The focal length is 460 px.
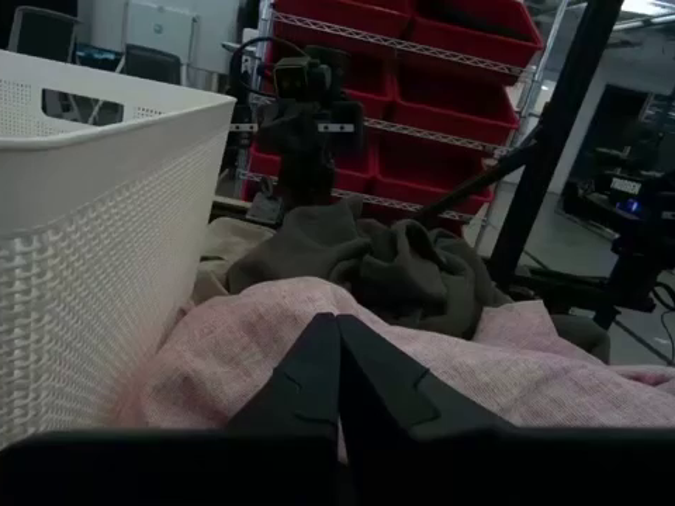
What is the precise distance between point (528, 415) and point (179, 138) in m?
0.21

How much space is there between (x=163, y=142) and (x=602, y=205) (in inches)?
37.46

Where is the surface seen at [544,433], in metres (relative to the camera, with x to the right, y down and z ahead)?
(0.016, 0.014, 0.037)

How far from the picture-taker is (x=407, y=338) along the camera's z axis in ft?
0.68

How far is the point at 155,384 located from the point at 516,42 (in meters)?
2.35

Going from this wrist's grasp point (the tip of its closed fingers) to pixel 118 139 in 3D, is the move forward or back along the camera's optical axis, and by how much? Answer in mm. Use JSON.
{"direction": "forward", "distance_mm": 46}

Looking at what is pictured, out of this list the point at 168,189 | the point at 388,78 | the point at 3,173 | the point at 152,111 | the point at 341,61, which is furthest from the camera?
the point at 388,78

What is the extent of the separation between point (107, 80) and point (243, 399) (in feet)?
1.15

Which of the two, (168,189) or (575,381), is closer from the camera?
(575,381)

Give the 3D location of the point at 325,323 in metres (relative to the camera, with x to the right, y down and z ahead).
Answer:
(-0.003, 0.015, 0.099)

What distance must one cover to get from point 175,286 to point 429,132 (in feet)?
6.46

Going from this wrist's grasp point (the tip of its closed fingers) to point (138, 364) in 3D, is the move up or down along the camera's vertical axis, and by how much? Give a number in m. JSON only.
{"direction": "down", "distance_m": 0.051}

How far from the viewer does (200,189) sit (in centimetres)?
33.6

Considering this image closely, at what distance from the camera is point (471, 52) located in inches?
85.55

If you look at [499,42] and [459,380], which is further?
[499,42]

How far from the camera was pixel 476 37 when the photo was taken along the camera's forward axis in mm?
2123

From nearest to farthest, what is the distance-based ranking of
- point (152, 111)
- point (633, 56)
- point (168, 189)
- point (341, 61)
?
point (168, 189)
point (152, 111)
point (341, 61)
point (633, 56)

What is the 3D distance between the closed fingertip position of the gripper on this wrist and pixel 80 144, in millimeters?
94

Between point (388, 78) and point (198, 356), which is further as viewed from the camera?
point (388, 78)

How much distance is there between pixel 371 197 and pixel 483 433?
2151 millimetres

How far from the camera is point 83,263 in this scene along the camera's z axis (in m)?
0.15

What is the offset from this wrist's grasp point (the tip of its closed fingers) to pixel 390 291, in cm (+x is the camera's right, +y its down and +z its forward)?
(4.3, 1.3, 28.2)

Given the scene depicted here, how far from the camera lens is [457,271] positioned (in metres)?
0.48

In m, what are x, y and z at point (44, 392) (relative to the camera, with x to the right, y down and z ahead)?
(-0.102, 0.049, 0.149)

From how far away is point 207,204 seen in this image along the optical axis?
395 millimetres

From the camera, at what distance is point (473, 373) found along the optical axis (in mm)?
191

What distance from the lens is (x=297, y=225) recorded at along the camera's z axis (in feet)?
1.81
